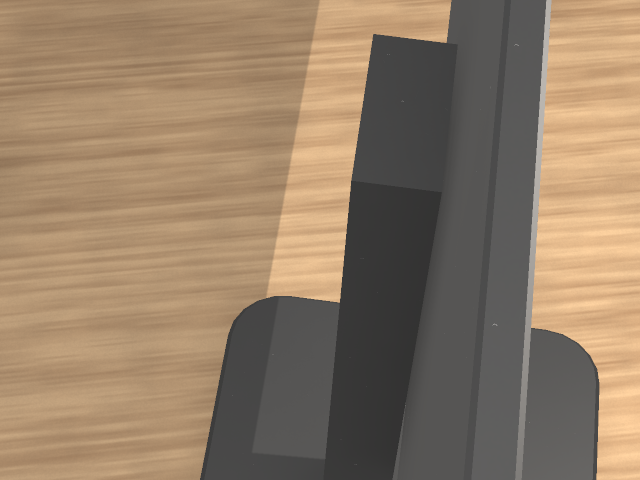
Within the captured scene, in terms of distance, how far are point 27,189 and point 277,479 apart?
0.666 ft

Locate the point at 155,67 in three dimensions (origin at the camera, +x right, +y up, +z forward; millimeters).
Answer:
(-86, 90, 824)

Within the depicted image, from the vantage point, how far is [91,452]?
69.4 centimetres

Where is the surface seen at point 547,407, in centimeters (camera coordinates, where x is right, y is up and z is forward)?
(10.1, -7.5, 70.4)

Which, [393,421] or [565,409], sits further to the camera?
[565,409]

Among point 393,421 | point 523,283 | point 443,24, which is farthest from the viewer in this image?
point 443,24

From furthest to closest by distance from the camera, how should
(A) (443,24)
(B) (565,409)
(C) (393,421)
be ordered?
1. (A) (443,24)
2. (B) (565,409)
3. (C) (393,421)

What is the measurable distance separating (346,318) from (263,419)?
0.21 m

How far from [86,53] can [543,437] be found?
1.038 ft

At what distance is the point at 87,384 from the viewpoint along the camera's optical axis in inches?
28.08

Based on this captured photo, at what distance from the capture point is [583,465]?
0.69 metres

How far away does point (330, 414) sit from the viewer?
540 mm

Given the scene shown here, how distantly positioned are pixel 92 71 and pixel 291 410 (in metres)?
0.23

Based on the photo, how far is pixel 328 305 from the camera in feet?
2.40

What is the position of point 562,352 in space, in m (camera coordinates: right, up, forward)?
(0.111, -0.051, 0.721)

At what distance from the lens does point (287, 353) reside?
715 millimetres

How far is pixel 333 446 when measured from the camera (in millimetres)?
559

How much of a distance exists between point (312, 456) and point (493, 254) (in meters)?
0.46

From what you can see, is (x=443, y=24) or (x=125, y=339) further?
(x=443, y=24)

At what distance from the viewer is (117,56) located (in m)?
0.83

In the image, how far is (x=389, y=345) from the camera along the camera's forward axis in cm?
49.9

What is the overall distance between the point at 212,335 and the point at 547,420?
15.8 centimetres
